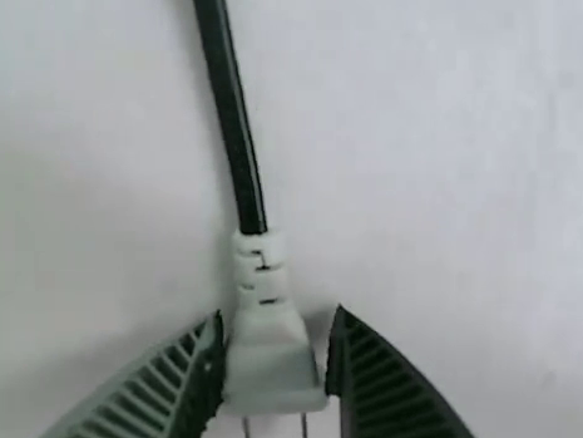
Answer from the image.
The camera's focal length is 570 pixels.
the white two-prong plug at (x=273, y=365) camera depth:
12 centimetres
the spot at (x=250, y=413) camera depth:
12 centimetres
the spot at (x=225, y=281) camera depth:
13 centimetres
